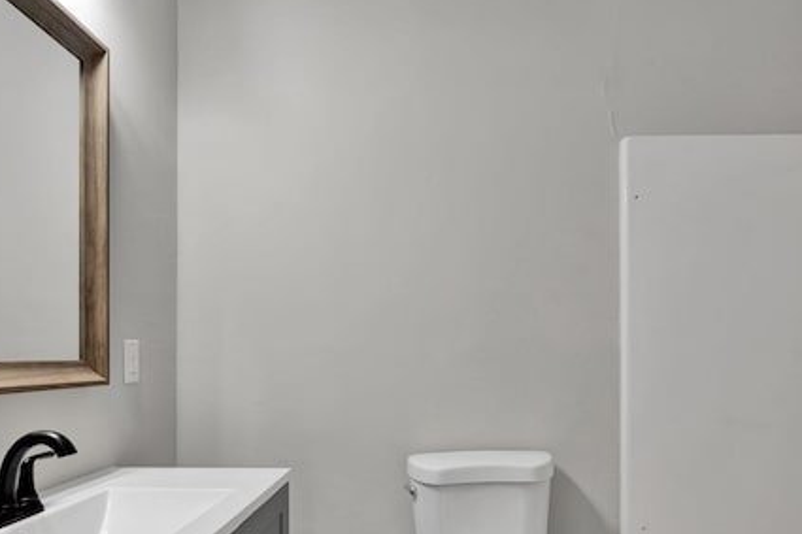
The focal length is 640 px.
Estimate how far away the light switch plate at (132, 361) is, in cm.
172.9
